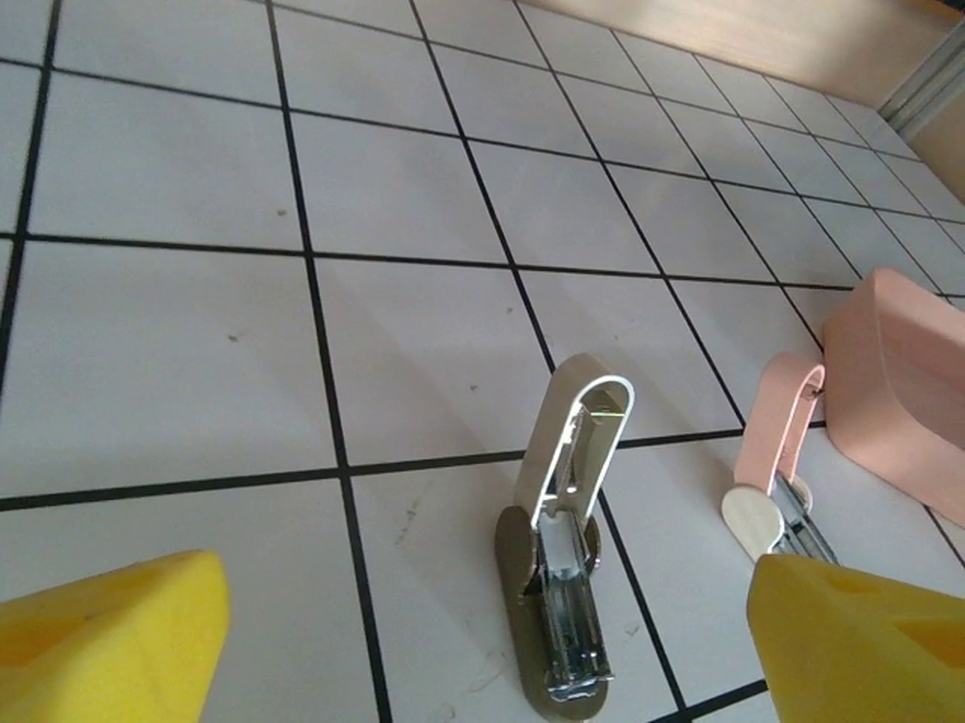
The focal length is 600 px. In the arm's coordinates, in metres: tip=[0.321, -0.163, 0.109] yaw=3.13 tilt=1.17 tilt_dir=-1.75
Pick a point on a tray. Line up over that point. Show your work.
Tray: pixel (905, 378)
Where the gripper would land: (350, 693)
Gap right in the picture ≈ 0.324 m
Gap up in the picture ≈ 0.197 m
Picture right, in the arm's axes = (cos(yaw), sin(yaw)) = (cos(3.13), sin(3.13)) = (-1.000, 0.012)
Picture up, in the arm's axes = (-sin(yaw), cos(yaw)) = (-0.012, -1.000)
Move = gap right × picture right + gap up × picture up = 0.324 × (-1.000, 0.012) + 0.197 × (-0.012, -1.000) = (-0.326, -0.193) m
Goal = tip + move = (0.321, -0.163) + (-0.326, -0.193) = (-0.005, -0.356) m
Length of the move = √((-0.326)² + (-0.193)²) = 0.379 m
Already lined up (within 0.02 m)? 0.379 ≥ 0.02, so no
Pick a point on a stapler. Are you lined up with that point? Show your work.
Stapler: pixel (566, 559)
Where the gripper would land: (350, 693)
Gap right in the picture ≈ 0.060 m
Gap up in the picture ≈ 0.040 m
Picture right, in the arm's axes = (cos(yaw), sin(yaw)) = (cos(3.13), sin(3.13)) = (-1.000, 0.012)
Picture up, in the arm's axes = (-sin(yaw), cos(yaw)) = (-0.012, -1.000)
Move = gap right × picture right + gap up × picture up = 0.060 × (-1.000, 0.012) + 0.040 × (-0.012, -1.000) = (-0.060, -0.039) m
Goal = tip + move = (0.321, -0.163) + (-0.060, -0.039) = (0.261, -0.202) m
Length of the move = √((-0.060)² + (-0.039)²) = 0.072 m
Lined up (within 0.02 m)? 0.072 ≥ 0.02, so no
